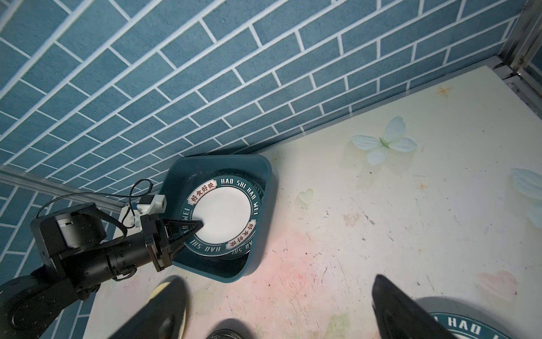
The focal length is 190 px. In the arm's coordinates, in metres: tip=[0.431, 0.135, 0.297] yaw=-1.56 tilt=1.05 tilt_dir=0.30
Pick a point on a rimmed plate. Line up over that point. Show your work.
Rimmed plate: at (223, 202)
Where the gripper would land: (350, 291)
Offset right in the image ≈ -0.245 m
Offset up in the image ≈ 0.166 m
Image right, in the arm's axes = (cos(yaw), sin(yaw)) = (cos(-1.56), sin(-1.56)) = (0.011, -1.000)
Image up, in the arm's axes = (-sin(yaw), cos(yaw)) = (1.000, 0.011)
Move = offset right · image right + offset up · image up = -0.245 · (0.011, -1.000) + 0.166 · (1.000, 0.011) = (0.163, 0.247) m
Target = tip + move = (0.431, 0.135) + (0.163, 0.247) = (0.594, 0.382) m
Distance to move = √(0.163² + 0.247²) = 0.296 m
Lined up before moving (within 0.02 m)? 0.296 ≥ 0.02, so no
